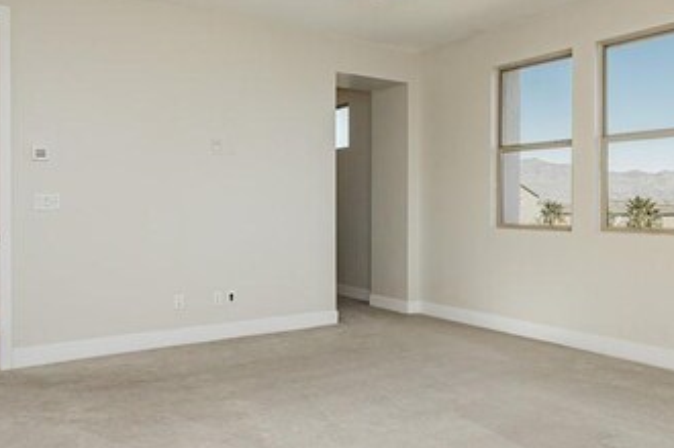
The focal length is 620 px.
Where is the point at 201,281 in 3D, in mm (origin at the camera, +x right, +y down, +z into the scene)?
(-1167, 493, 5468)

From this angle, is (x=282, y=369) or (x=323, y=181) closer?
(x=282, y=369)

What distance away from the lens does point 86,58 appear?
4.90 metres

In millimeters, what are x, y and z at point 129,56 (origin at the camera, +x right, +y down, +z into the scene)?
(-1662, -1358, 5083)

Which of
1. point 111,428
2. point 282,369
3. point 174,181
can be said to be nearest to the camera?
point 111,428

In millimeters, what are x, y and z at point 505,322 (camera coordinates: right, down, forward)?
(1590, 915, 5733)

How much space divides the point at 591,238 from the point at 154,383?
3.50 meters

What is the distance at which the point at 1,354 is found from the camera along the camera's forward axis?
15.0ft

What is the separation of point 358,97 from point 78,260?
4.09 metres

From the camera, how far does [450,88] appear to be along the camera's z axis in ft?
21.0

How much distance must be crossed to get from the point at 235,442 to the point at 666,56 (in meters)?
4.05

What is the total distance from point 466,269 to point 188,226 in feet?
8.99

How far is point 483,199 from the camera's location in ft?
19.7

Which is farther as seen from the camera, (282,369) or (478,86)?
(478,86)

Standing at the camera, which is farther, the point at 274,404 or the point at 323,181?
the point at 323,181

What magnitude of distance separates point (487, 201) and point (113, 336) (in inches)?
140

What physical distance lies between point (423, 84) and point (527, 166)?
1677 millimetres

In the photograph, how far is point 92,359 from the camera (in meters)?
4.86

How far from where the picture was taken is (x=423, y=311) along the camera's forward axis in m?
6.78

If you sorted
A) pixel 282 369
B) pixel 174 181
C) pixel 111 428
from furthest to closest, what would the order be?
pixel 174 181 → pixel 282 369 → pixel 111 428

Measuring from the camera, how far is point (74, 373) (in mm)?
4456

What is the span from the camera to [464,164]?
623 cm

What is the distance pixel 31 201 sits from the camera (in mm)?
4715
